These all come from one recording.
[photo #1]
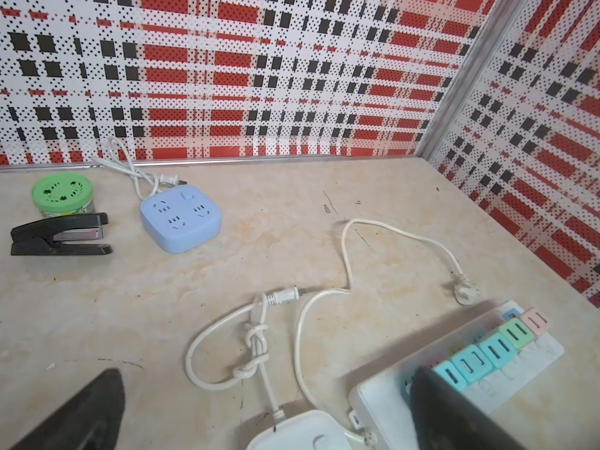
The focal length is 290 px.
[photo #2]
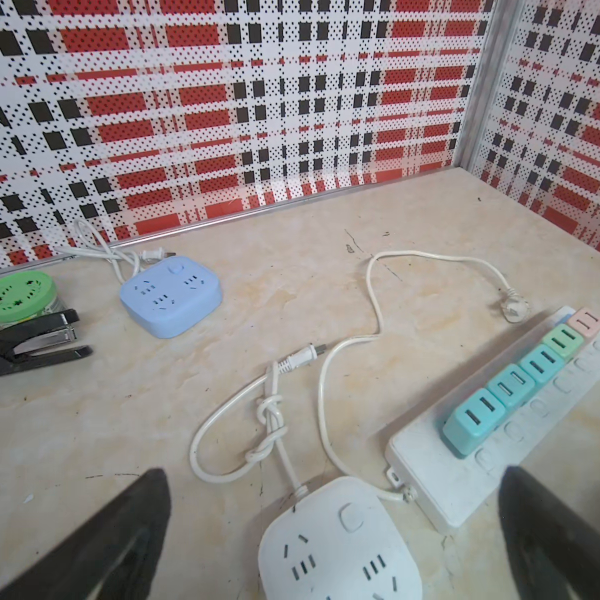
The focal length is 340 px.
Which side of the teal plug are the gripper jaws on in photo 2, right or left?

Left.

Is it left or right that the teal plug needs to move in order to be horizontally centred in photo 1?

Left.

